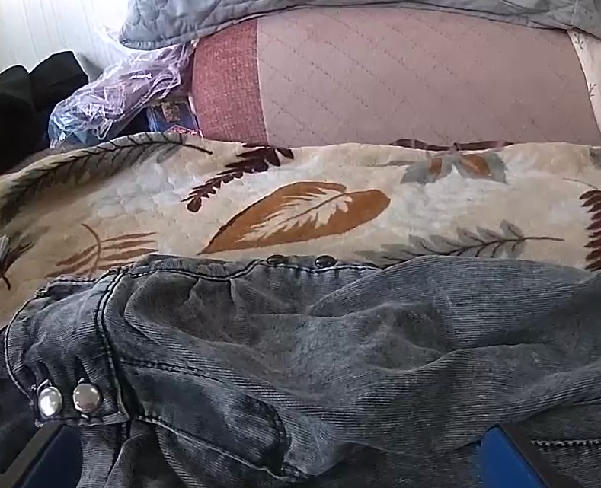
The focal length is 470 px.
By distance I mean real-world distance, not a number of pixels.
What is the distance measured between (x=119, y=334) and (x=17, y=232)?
30.9cm

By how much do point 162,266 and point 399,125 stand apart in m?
0.38

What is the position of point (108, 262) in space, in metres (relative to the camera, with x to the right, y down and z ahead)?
(-0.171, 0.014, 0.393)

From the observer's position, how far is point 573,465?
182mm

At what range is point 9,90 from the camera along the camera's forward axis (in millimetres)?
600

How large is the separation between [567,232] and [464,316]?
187 millimetres

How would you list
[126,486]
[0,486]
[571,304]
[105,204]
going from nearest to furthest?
1. [0,486]
2. [126,486]
3. [571,304]
4. [105,204]

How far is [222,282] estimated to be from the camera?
0.930 ft

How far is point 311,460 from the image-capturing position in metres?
0.19

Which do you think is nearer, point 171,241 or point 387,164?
point 171,241

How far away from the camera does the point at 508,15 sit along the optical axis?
499 mm

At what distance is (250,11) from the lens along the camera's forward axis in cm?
54.2

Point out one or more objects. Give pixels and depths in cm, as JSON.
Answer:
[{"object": "leaf-print bedspread", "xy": [295, 200], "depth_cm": 45.3}, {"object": "pink bolster", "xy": [394, 78], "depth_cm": 52.8}]

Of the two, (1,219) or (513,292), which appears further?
(1,219)

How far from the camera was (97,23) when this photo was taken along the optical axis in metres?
0.77

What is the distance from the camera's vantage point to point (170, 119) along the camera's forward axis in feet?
1.97

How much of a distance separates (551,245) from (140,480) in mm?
348

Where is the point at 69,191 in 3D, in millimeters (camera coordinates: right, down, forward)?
(-259, -64, 482)
